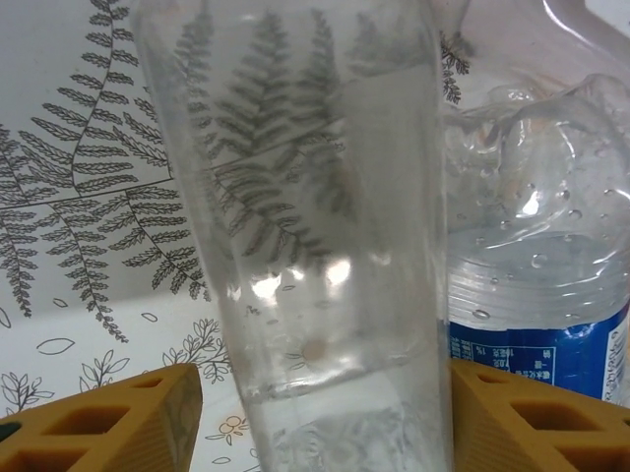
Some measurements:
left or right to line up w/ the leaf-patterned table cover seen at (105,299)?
Left

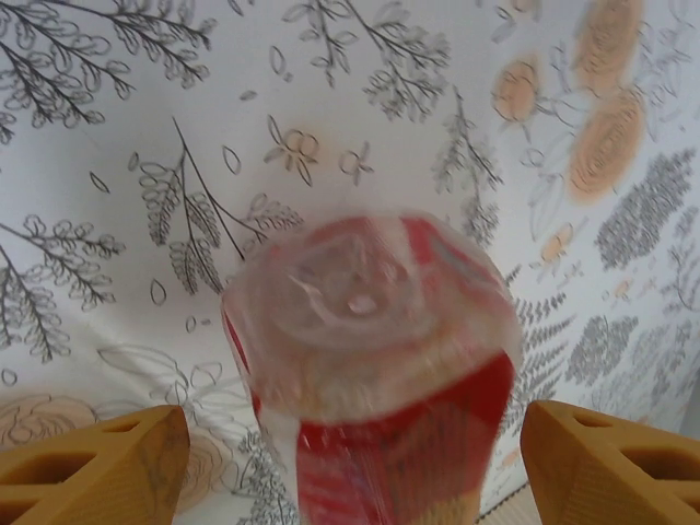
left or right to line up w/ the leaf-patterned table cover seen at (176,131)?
Left

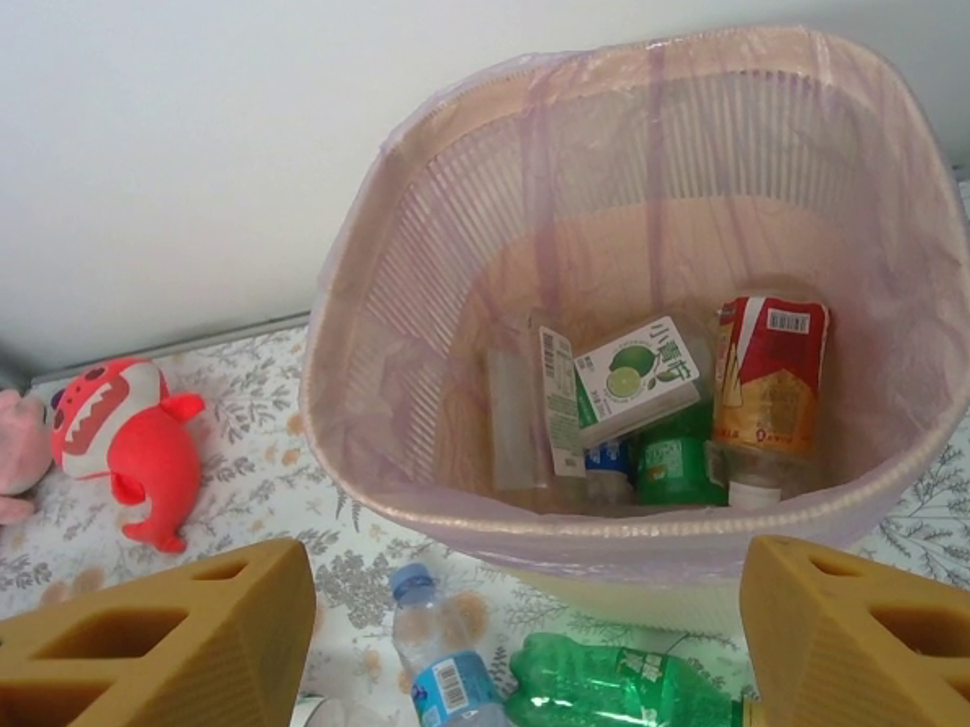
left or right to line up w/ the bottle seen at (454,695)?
Left

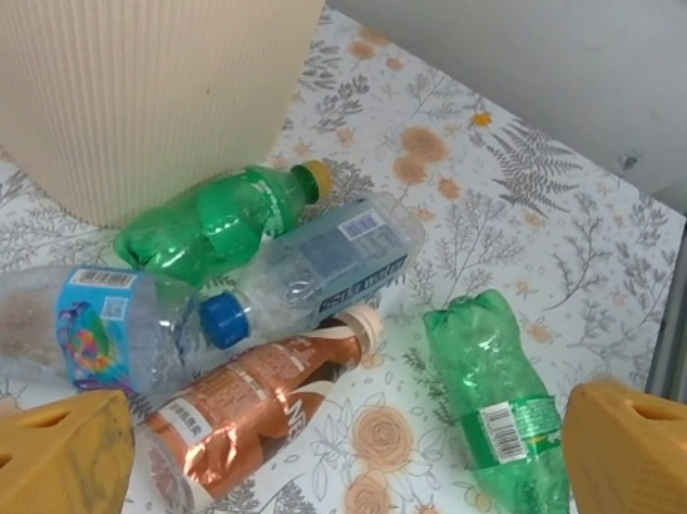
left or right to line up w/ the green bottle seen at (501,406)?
Right

